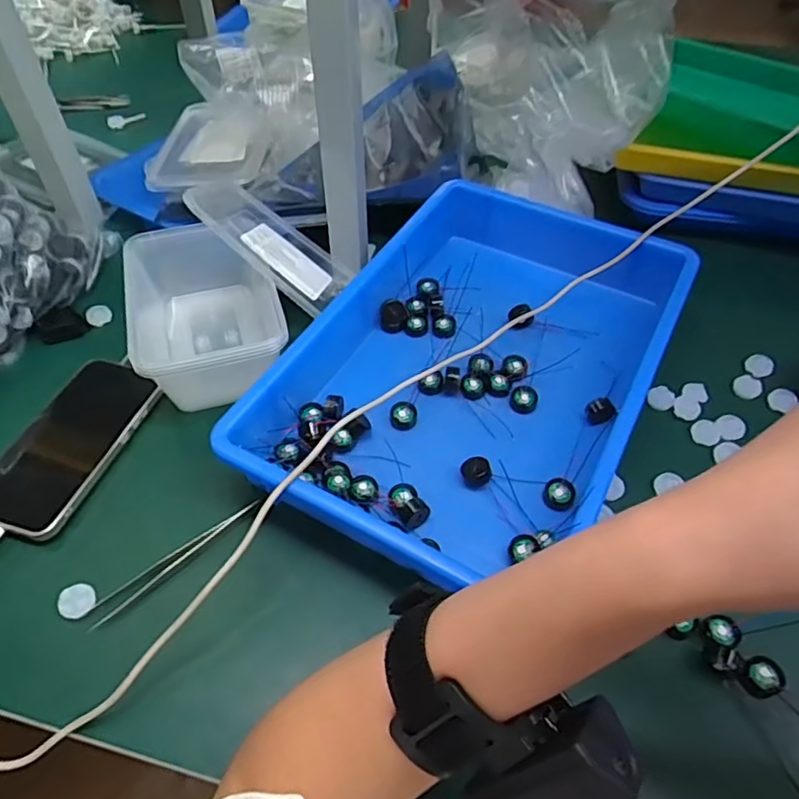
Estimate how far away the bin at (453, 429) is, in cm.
46.4
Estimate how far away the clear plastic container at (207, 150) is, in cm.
68.1
